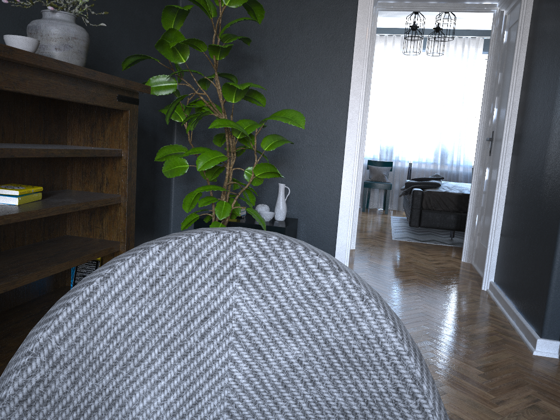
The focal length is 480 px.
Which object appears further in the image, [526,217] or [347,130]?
[347,130]

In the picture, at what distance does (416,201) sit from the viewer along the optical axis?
521 centimetres

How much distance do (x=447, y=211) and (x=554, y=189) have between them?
281 centimetres

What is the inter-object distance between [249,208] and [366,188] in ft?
16.6

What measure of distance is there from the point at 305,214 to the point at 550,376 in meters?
2.00

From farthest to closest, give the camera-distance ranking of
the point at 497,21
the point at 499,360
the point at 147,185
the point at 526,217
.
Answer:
the point at 497,21, the point at 147,185, the point at 526,217, the point at 499,360

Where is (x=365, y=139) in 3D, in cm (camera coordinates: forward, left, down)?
(447, -78, -72)

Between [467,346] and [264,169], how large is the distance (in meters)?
1.36

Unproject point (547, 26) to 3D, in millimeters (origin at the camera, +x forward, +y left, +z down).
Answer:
(2812, -1552, -1109)

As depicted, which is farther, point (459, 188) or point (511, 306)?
point (459, 188)

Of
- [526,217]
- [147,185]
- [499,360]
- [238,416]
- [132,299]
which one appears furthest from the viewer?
[147,185]

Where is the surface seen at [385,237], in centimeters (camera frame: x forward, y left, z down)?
(541, -118, 22)

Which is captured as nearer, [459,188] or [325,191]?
[325,191]

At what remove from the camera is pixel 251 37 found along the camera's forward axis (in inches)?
143

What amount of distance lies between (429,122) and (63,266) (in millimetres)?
6819

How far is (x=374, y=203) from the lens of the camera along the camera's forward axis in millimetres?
8095

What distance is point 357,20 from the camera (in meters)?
3.42

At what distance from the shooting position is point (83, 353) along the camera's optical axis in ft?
1.73

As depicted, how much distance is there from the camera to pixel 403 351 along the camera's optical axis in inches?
20.9

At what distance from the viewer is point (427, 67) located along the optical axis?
7.64 meters

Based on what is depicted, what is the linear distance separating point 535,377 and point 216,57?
2189mm

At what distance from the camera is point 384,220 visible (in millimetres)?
6729

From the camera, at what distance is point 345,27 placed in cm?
348
